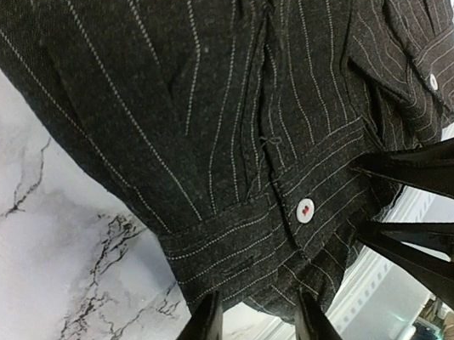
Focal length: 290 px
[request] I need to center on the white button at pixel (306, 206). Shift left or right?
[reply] Right.
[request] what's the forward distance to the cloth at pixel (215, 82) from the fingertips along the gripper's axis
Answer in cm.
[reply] Approx. 0.9 centimetres.
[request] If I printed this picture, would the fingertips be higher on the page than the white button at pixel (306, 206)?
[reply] No.
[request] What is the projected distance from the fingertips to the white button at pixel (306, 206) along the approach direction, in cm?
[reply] Approx. 4.3 centimetres.
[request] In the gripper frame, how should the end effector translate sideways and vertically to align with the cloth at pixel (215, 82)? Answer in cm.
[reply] 1.1 centimetres left / 7.5 centimetres up.
